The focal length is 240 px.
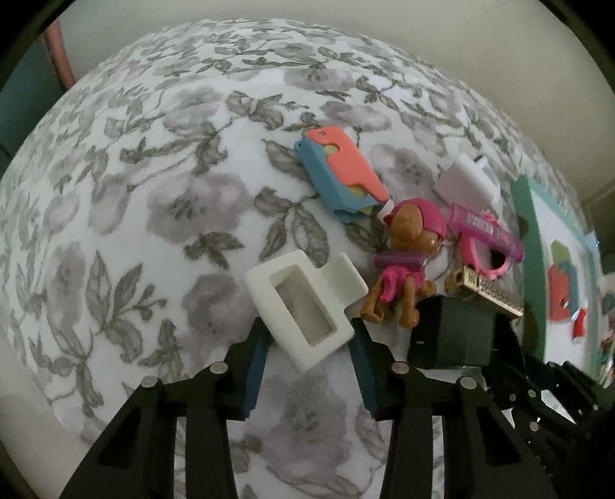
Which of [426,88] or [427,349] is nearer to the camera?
[427,349]

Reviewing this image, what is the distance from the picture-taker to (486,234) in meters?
0.138

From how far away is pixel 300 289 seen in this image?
4.44 inches

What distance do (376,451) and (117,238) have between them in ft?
0.735

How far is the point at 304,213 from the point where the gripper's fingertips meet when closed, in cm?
6.9

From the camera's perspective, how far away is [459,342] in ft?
0.348

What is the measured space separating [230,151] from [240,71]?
0.145m

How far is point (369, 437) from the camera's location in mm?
111

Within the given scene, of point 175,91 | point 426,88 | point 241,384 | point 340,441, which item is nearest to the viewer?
point 241,384

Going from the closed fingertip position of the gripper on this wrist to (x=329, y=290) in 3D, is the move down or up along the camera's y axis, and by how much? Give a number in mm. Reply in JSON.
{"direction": "up", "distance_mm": 22}

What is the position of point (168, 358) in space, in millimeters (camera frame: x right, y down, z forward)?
(-80, 55, 112)

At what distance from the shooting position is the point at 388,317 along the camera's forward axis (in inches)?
5.06

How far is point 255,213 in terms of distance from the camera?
0.144m

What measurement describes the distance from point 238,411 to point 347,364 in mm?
76

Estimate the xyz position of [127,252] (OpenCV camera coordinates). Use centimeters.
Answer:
(-12.1, -0.8, 12.6)

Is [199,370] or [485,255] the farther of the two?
[485,255]

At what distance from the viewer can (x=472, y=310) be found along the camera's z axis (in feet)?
0.368

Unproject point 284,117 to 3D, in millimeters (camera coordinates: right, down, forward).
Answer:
(-19, -126, 175)

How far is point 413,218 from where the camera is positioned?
4.69 inches

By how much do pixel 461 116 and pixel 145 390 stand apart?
39.4 cm

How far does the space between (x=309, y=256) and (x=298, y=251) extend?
0.026 metres

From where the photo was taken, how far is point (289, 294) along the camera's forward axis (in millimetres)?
113

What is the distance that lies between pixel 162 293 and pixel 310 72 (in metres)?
0.247

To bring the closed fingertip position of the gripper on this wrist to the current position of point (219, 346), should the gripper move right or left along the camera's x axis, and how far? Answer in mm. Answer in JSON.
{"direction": "left", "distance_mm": 48}

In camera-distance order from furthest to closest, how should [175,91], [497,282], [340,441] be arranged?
[175,91] → [497,282] → [340,441]

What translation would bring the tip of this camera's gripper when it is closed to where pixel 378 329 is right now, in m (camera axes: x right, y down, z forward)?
(0.043, 0.004, 0.002)
